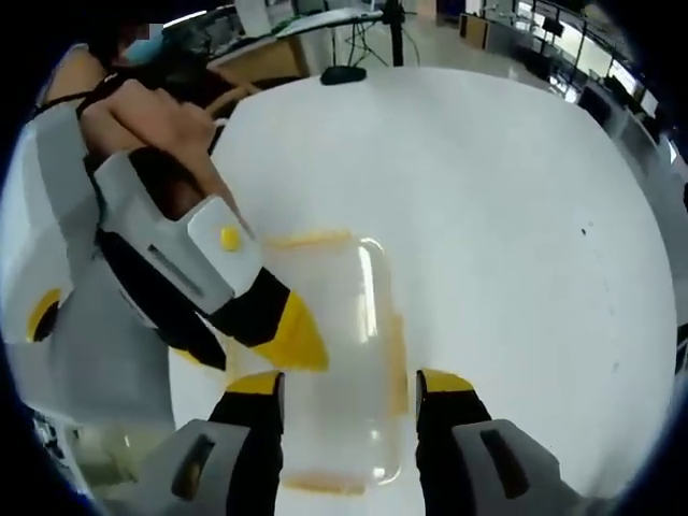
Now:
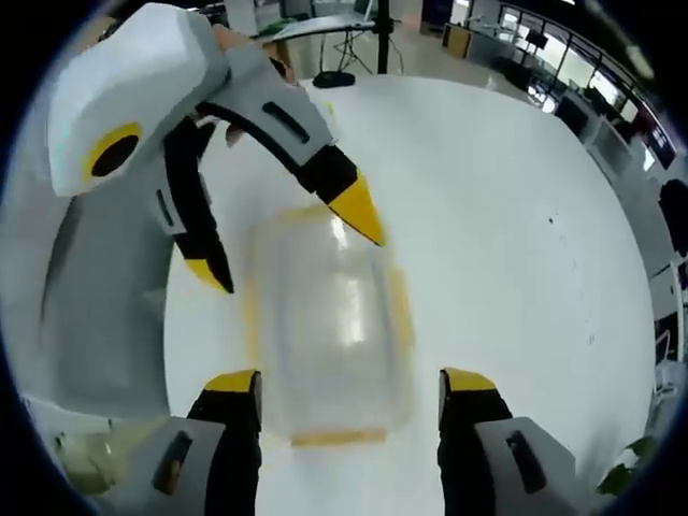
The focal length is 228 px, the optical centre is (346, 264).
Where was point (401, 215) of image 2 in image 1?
[418, 232]
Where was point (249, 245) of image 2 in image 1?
hidden
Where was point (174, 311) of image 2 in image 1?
hidden
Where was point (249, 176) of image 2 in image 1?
[251, 188]
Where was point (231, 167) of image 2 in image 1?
[234, 177]
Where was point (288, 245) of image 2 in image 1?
[289, 269]
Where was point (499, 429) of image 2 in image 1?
on the gripper
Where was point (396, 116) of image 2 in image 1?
[413, 112]
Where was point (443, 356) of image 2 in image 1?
hidden
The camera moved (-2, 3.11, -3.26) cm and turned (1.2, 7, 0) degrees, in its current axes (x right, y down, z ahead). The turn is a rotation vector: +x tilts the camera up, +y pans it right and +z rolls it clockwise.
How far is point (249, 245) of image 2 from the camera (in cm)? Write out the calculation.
Match in image 1: hidden, so can't triangulate
Depth ~ 25.1 cm
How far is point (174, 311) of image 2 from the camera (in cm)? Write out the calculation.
Match in image 1: hidden, so can't triangulate
Depth ~ 22.2 cm
